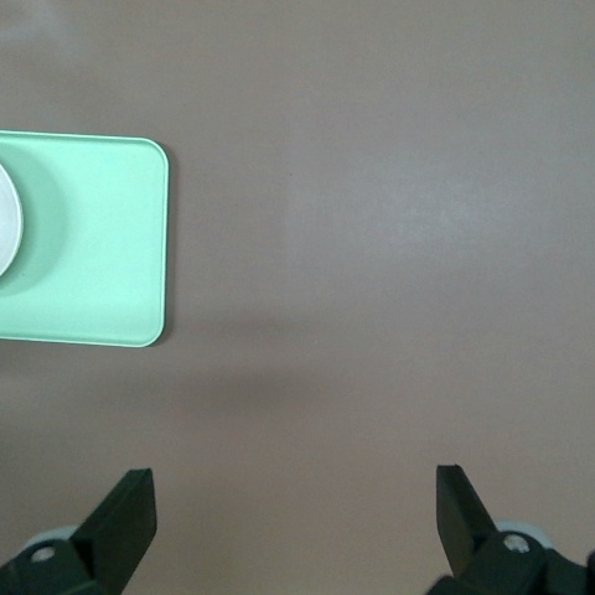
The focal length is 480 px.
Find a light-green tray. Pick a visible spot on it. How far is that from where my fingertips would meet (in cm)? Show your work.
Where the fingertips would meet: at (296, 474), depth ≈ 16.4 cm
Light-green tray: at (83, 282), depth ≈ 62.1 cm
Forward = object depth - fingertip depth = 62.1 - 16.4 = 45.7 cm
Right of the fingertips ≈ -30.7 cm
Down from the fingertips ≈ -8.3 cm
Distance = √(forward² + right² + down²) = √(45.7² + (-30.7)² + (-8.3)²) = 55.7 cm
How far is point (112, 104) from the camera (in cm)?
60.2
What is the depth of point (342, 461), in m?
0.637
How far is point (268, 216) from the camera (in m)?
0.610
